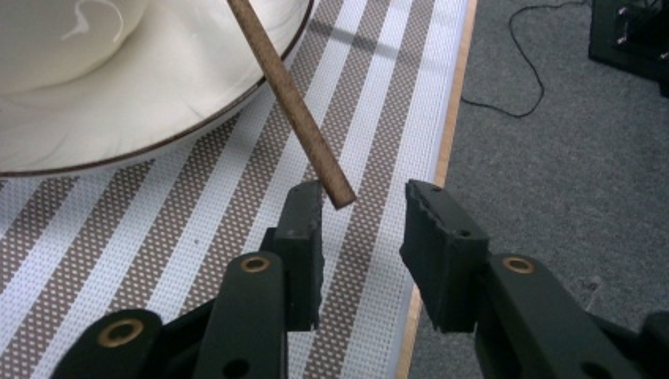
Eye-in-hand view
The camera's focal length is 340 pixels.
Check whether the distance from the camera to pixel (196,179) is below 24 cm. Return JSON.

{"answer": true}

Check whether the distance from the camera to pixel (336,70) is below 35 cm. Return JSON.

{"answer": true}

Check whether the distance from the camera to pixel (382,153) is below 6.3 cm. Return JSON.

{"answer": false}

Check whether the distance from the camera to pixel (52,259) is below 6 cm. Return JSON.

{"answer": false}

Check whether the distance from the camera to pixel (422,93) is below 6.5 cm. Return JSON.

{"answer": false}

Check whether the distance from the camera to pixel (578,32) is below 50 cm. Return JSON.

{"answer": false}

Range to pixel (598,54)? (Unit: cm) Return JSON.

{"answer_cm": 104.5}

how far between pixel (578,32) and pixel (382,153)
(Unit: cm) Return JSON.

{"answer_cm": 131.9}

